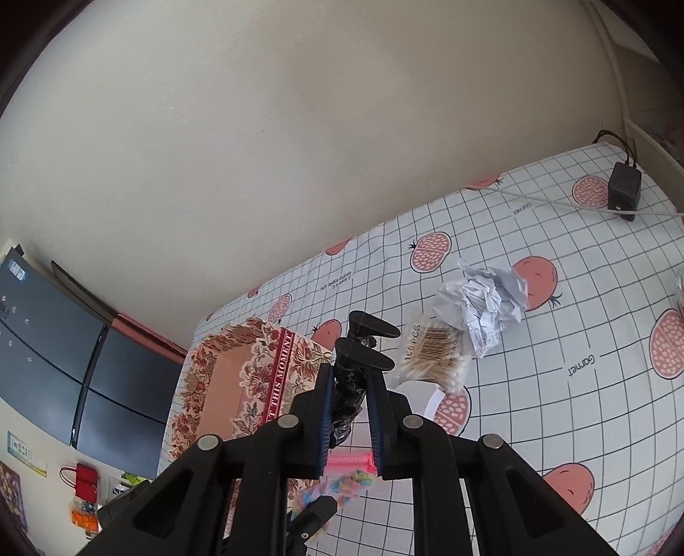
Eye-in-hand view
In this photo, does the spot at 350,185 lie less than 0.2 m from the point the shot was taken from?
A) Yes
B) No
B
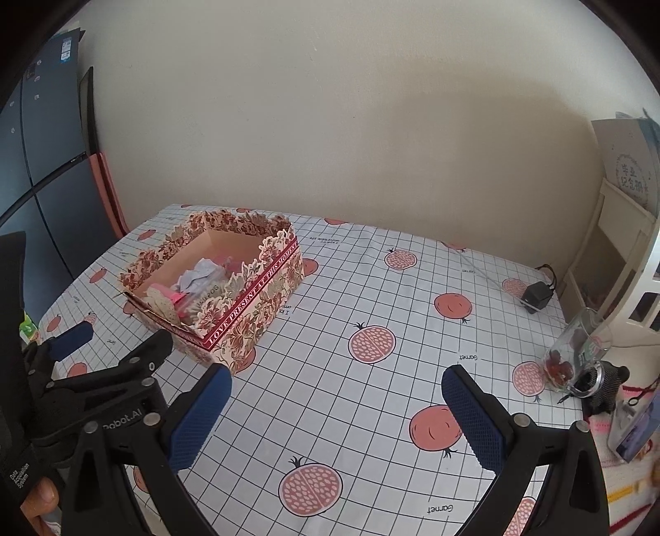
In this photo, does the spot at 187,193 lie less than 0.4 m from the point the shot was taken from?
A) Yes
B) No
B
